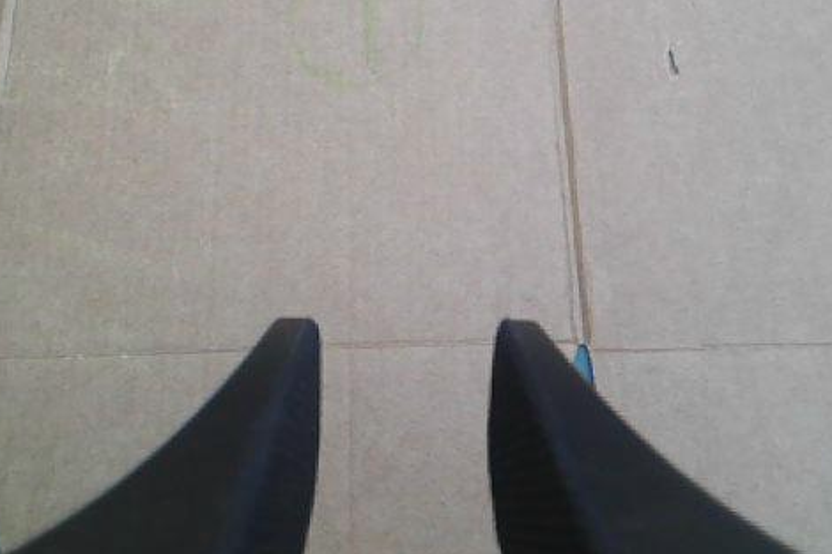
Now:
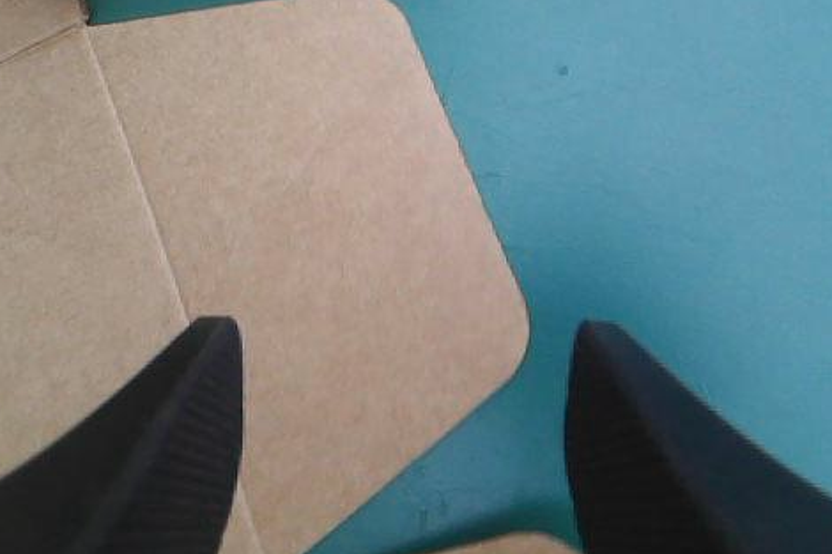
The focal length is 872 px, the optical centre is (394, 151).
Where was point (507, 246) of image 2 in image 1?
hidden
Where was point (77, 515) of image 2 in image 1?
on the gripper
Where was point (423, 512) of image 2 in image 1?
out of view
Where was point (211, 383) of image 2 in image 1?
on the gripper
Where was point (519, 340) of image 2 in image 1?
hidden
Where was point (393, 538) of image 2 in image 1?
out of view
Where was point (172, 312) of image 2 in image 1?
hidden
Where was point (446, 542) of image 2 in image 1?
out of view
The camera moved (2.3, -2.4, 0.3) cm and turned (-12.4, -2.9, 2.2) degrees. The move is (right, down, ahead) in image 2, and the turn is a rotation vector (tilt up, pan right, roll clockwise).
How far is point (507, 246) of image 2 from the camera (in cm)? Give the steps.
Match in image 1: hidden, so can't triangulate
Depth by eye ≈ 25.3 cm
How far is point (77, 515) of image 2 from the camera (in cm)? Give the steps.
Match in image 1: it moves with the camera, so can't triangulate
Depth by eye ≈ 7.3 cm
